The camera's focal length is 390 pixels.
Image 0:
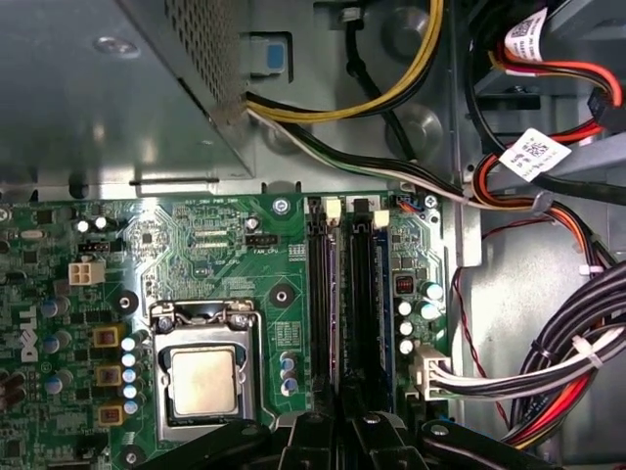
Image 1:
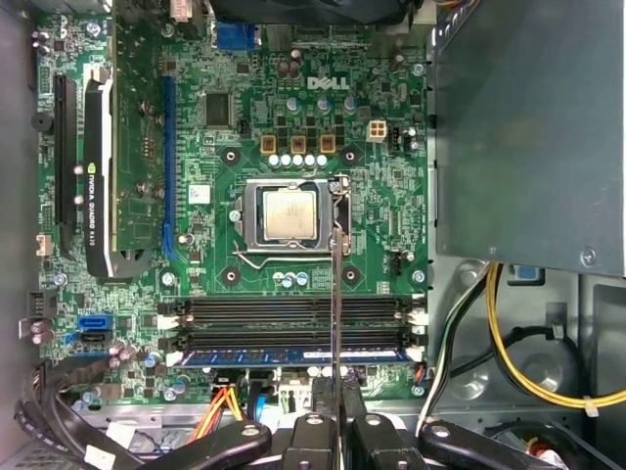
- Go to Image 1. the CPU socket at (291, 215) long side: 7 centimetres
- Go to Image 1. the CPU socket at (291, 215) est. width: 4 centimetres
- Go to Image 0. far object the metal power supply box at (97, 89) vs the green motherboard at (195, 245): The green motherboard
